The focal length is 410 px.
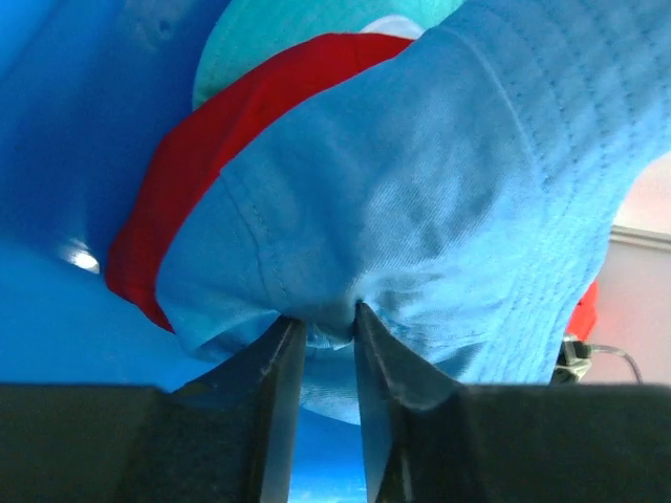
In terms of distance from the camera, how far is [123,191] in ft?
0.633

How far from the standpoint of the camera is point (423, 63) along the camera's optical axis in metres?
0.111

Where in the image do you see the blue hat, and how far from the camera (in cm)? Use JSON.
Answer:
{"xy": [419, 211], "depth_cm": 11.3}

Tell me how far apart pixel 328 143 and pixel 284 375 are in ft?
0.217

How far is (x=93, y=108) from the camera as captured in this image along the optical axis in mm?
178

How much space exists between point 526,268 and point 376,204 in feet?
0.251

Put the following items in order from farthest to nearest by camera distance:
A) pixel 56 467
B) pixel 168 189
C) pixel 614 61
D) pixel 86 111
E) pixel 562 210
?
pixel 86 111
pixel 168 189
pixel 562 210
pixel 614 61
pixel 56 467

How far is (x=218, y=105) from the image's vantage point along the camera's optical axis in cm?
15.1

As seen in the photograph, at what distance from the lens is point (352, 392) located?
6.45 inches

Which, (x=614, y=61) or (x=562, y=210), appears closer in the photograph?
(x=614, y=61)

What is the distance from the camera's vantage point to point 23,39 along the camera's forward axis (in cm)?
15.0

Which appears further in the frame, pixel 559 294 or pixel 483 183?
pixel 559 294

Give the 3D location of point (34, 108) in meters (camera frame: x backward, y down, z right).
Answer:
(-0.163, -0.061, -0.124)

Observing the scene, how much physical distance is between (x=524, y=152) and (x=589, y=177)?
2.7 centimetres

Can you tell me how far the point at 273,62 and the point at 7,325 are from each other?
0.158 metres

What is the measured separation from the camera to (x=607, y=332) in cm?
87.7

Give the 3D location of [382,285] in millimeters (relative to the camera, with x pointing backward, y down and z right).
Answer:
(-123, 8, 13)

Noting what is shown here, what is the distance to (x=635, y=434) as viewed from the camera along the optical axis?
0.103 ft
